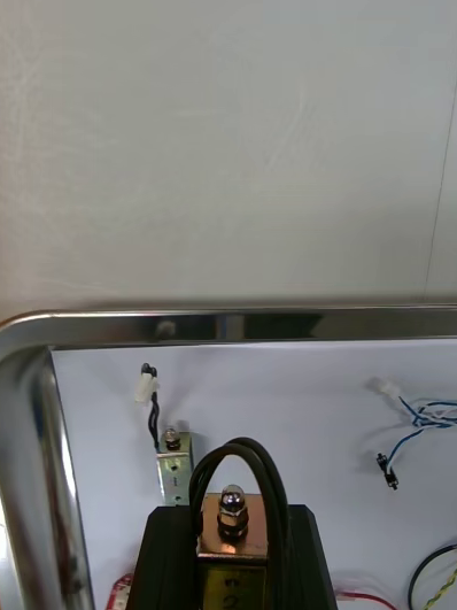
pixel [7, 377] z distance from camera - 6.5in
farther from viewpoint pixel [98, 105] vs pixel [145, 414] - Pixel [145, 414]
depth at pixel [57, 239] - 6.8in
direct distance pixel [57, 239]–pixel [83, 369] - 2.1in
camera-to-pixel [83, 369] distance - 7.3in
